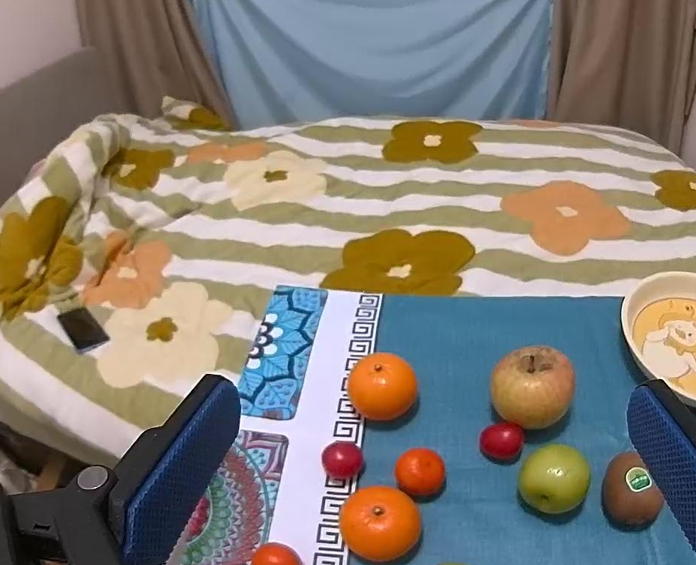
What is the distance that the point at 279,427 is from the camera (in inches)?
15.86

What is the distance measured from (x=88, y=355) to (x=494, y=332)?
0.694 meters

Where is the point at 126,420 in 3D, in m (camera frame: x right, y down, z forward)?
(-0.355, 0.216, 0.646)

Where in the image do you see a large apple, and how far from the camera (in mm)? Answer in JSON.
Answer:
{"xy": [530, 386], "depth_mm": 335}

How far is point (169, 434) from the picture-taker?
0.089 m

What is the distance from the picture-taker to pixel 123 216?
1027mm

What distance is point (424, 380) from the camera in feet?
1.406

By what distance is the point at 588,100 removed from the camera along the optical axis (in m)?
1.342

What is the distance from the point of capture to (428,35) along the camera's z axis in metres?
1.449

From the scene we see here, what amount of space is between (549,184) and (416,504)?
932 mm

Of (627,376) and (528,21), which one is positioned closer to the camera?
(627,376)

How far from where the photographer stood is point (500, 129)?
1.237 metres

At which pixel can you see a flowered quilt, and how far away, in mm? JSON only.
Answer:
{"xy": [365, 210], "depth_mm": 1031}

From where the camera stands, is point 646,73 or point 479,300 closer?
point 479,300

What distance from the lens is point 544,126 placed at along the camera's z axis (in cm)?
123.6

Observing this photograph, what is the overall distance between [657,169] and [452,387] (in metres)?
1.070

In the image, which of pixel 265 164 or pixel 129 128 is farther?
pixel 129 128

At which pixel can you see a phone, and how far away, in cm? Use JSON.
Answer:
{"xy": [82, 330], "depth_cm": 80.4}

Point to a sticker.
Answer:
[637,478]

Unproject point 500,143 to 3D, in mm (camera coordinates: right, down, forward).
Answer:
(413, -385, 1183)

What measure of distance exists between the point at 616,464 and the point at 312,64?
1.618 meters
